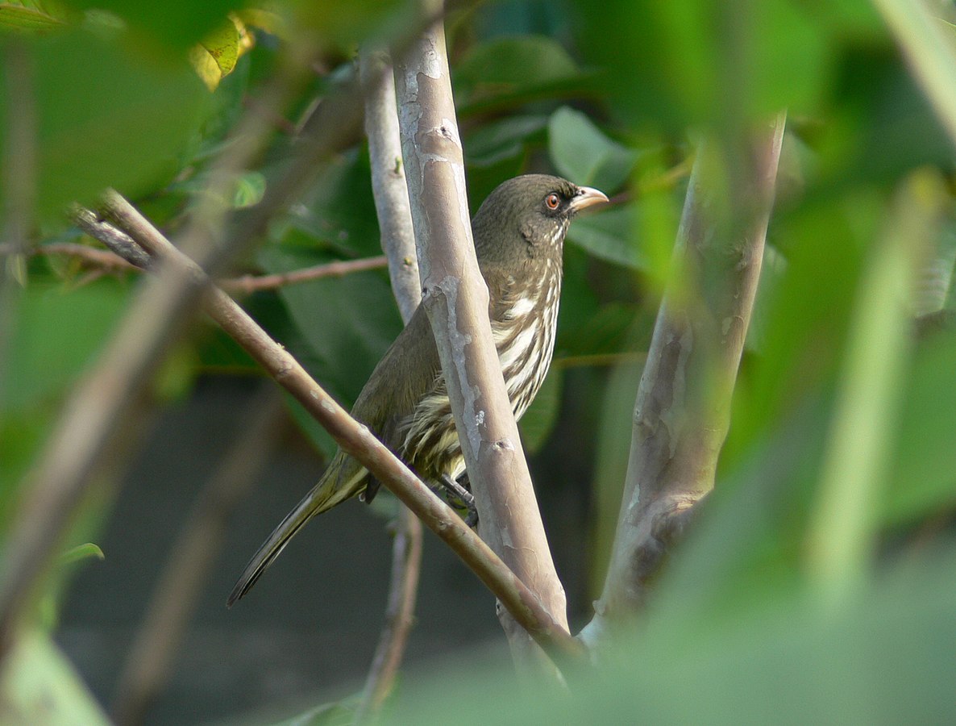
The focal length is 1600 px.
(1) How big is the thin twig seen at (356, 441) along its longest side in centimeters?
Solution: About 22.9cm.
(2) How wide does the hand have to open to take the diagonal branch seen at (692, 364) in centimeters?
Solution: That'd be about 3.2cm.
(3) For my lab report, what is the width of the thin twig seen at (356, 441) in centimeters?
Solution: Something like 1.1cm.
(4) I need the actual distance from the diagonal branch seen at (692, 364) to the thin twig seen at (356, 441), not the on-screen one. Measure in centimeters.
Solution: That's roughly 14.2cm.
